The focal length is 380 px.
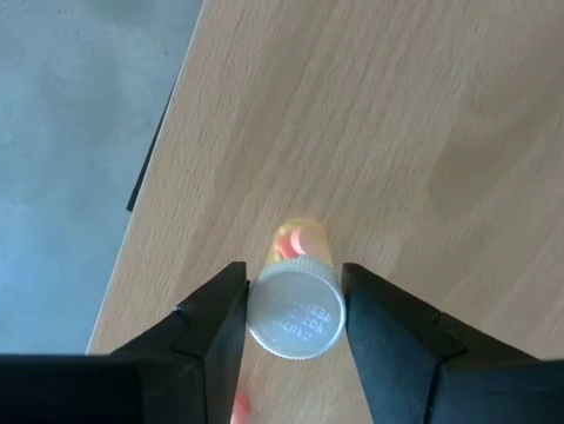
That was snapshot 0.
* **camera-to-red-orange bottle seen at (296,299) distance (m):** 0.093
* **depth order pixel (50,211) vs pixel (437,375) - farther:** pixel (50,211)
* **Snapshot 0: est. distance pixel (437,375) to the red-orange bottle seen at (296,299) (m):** 0.039
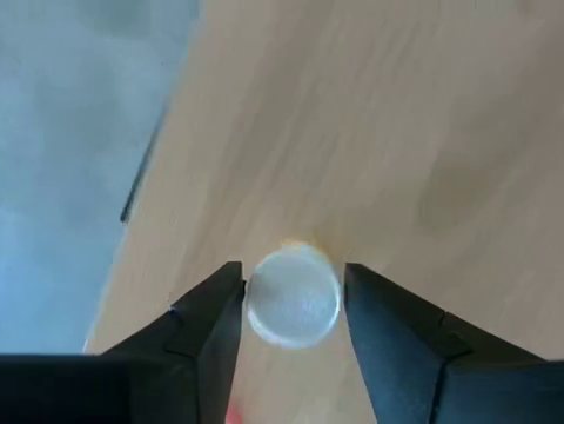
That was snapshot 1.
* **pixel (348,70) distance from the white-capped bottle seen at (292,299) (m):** 0.104
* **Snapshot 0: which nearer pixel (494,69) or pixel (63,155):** pixel (494,69)
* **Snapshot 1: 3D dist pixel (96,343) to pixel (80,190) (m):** 1.169
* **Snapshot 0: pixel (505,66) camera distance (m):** 0.147
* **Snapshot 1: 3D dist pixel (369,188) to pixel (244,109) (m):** 0.063
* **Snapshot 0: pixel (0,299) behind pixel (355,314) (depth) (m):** 1.177
